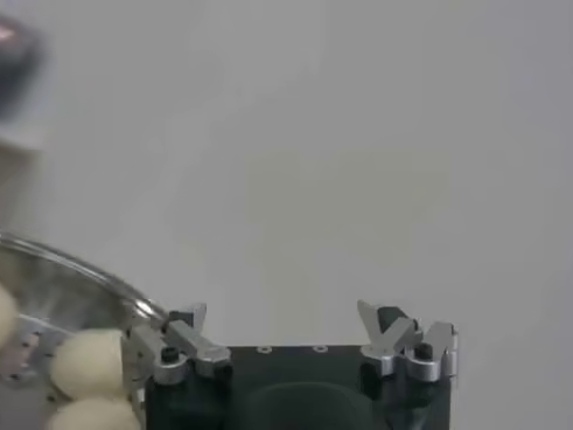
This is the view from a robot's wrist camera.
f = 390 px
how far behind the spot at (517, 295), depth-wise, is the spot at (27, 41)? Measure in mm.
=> 532 mm
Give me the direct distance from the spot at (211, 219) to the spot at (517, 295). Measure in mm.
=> 428 mm
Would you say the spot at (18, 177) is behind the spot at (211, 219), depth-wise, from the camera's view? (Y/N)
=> Y
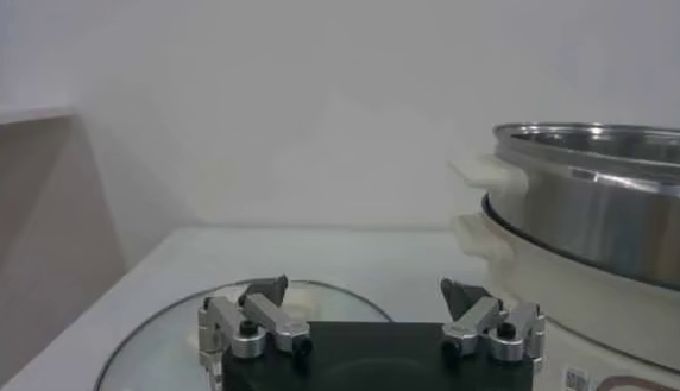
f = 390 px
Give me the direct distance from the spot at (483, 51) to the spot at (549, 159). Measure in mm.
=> 393 mm
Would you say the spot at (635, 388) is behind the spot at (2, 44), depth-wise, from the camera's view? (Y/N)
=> N
